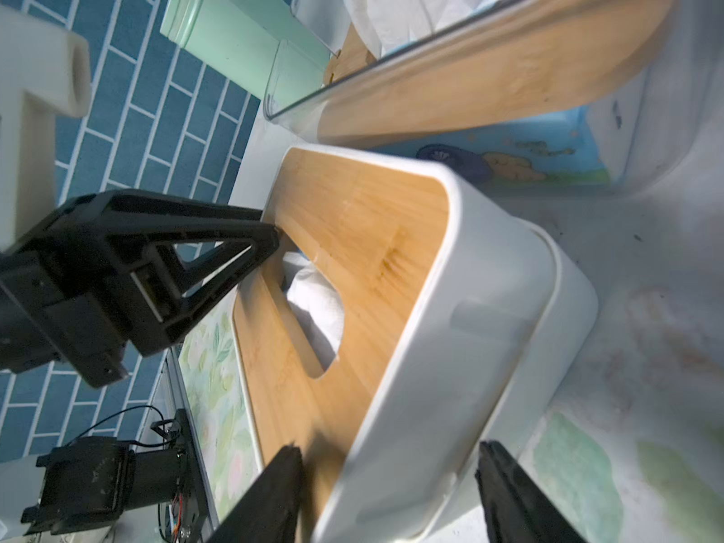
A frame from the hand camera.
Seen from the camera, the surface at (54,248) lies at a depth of 14 cm.
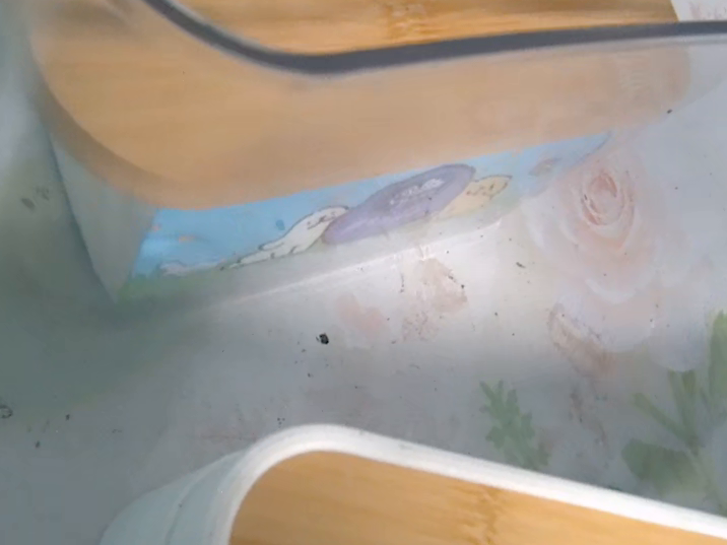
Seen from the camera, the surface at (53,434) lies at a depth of 15 cm.
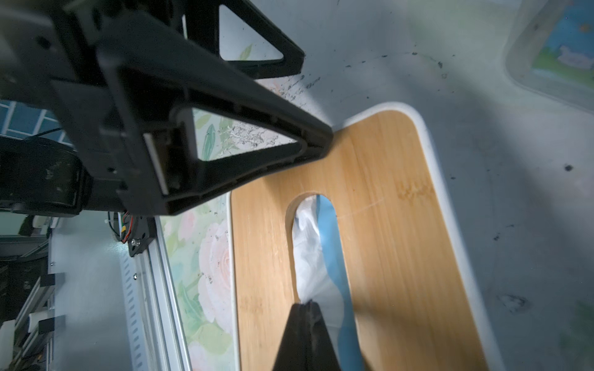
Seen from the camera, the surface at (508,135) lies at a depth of 13 cm.
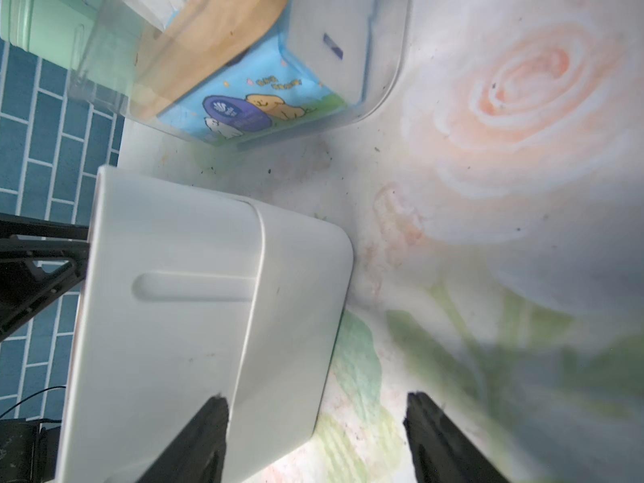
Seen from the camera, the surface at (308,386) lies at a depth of 14 cm.
